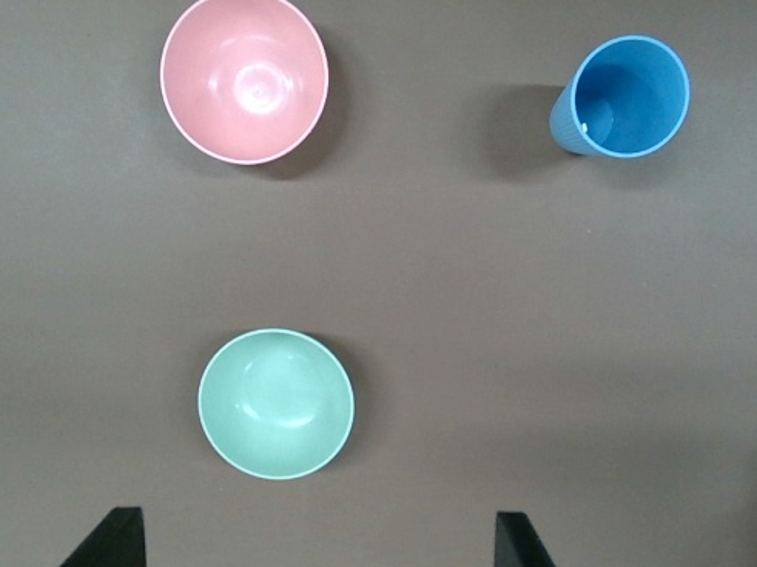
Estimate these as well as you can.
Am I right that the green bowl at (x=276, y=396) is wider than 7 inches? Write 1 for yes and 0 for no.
0
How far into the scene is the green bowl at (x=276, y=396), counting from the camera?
Roughly 564 millimeters from the viewpoint.
